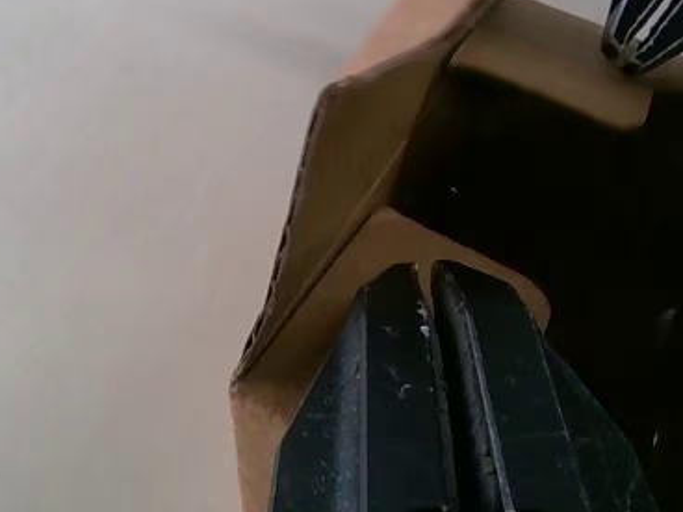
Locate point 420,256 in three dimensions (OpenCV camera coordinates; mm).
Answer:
(12, 0, 107)

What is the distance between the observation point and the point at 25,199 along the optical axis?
0.161 meters

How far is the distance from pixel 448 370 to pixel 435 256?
0.128ft

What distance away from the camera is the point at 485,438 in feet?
0.201

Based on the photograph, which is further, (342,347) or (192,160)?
(192,160)

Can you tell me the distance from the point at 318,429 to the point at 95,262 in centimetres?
10.3

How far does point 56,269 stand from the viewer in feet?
0.499

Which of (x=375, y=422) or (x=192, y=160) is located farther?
(x=192, y=160)

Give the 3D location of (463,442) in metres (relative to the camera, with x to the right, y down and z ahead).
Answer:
(0.011, 0.016, 0.064)

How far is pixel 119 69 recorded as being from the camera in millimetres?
186

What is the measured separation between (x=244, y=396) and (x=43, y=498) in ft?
0.188

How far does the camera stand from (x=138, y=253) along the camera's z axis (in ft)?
0.516

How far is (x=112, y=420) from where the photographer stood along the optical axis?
0.136m

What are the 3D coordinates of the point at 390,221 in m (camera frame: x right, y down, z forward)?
(0.008, -0.005, 0.110)

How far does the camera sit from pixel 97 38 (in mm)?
191

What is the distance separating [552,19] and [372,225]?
5.2 cm

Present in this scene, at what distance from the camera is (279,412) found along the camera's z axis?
93 mm

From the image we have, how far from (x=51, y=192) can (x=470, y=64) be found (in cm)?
9.7

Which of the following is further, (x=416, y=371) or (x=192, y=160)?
(x=192, y=160)

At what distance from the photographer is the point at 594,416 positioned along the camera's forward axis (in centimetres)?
6.4
